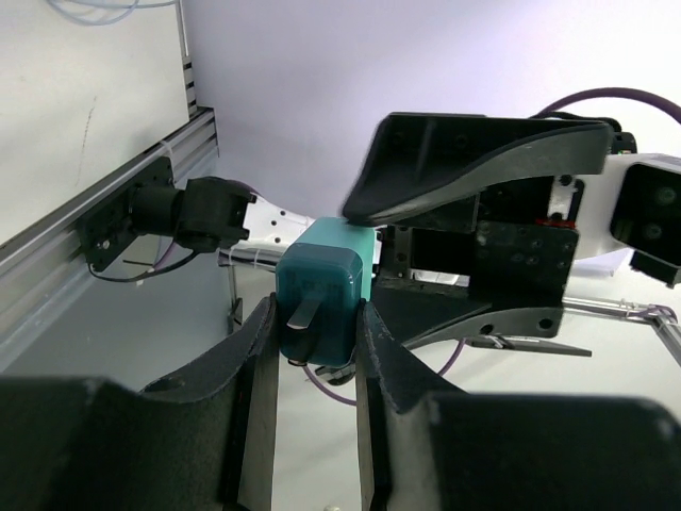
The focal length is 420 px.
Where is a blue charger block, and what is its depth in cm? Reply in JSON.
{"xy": [325, 268], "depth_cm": 12.7}
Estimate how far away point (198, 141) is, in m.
0.705
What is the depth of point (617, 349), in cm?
97.7
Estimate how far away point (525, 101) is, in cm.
67.6
